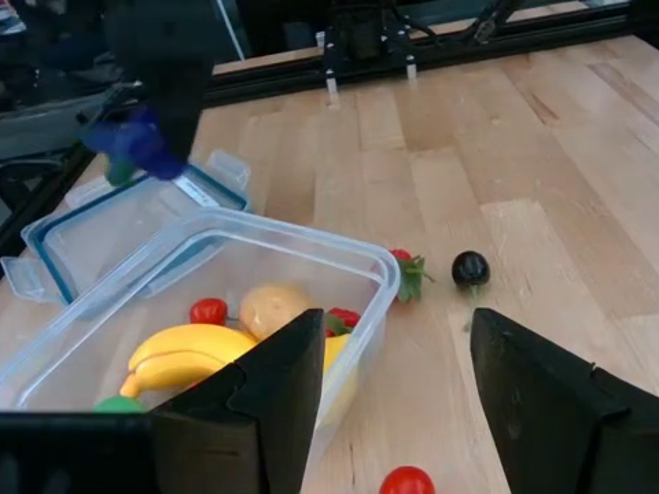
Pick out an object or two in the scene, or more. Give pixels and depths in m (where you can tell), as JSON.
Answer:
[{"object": "tupperware", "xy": [246, 295]}, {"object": "dark berry", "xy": [471, 271], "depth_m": 0.288}, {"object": "lid", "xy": [124, 233], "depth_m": 0.427}]

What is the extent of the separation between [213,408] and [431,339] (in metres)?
0.230

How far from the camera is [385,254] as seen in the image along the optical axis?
0.240 m

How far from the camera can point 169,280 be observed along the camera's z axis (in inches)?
13.87

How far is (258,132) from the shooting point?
540 mm

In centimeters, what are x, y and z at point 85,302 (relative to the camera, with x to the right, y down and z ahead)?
(-15.3, 3.5, 29.0)

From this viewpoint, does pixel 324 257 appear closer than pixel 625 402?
No

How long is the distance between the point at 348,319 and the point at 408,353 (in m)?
0.044

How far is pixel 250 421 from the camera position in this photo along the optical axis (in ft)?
0.189

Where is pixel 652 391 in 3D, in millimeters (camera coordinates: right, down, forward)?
(172, 77, 222)

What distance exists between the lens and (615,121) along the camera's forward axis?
0.417 metres

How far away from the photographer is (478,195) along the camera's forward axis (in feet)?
1.222

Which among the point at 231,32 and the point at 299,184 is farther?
the point at 231,32

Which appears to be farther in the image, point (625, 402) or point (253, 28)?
point (253, 28)

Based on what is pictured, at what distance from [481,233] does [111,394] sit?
0.915ft

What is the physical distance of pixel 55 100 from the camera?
9.972 feet

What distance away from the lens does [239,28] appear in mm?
876

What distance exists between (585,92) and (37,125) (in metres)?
3.388
